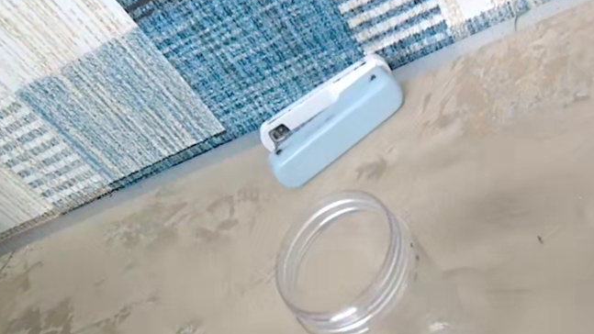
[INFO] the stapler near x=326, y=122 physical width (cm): 5.1
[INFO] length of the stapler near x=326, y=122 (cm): 10.3
